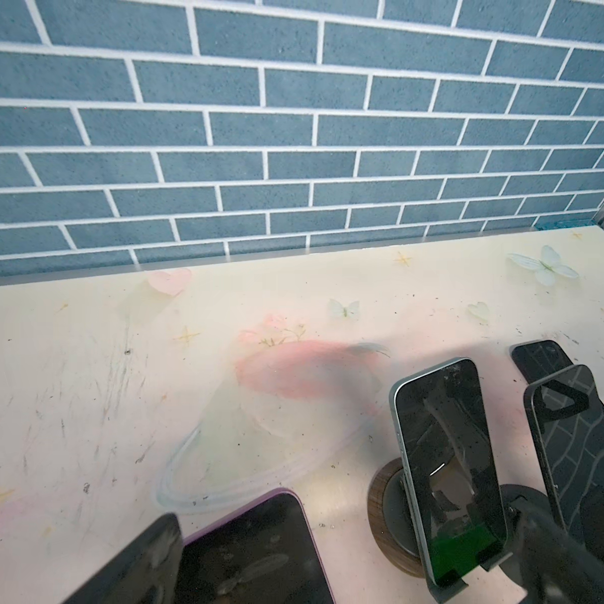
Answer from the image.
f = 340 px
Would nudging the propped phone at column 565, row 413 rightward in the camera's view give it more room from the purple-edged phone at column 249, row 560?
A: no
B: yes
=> B
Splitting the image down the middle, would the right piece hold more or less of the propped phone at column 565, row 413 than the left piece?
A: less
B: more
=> B
